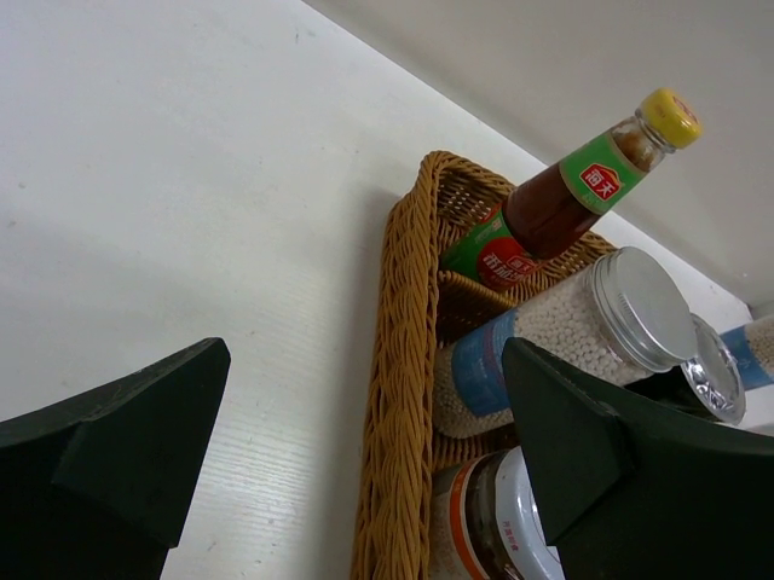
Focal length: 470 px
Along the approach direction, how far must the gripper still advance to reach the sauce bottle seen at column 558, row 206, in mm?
136
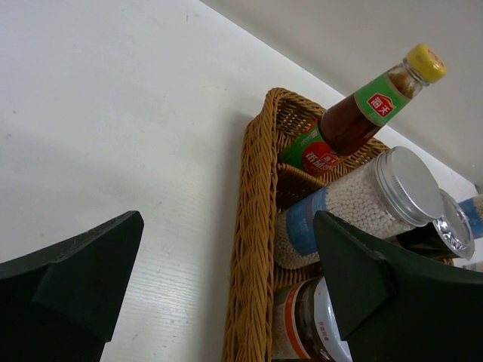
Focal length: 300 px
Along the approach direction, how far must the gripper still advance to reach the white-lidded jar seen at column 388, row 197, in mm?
35
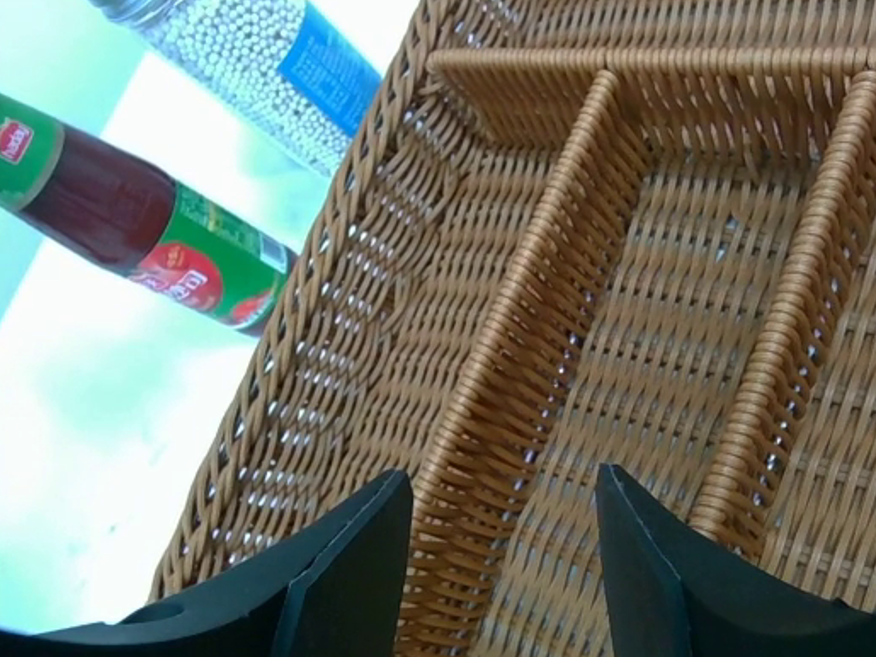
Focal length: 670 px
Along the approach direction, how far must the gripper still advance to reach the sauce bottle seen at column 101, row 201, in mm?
157
